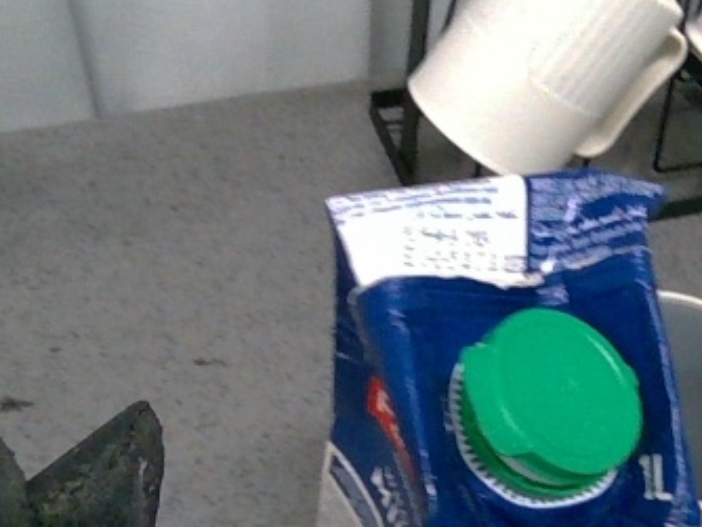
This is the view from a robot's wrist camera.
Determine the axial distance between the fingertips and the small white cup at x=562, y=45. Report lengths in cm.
26.0 cm.
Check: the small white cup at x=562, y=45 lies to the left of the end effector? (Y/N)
N.
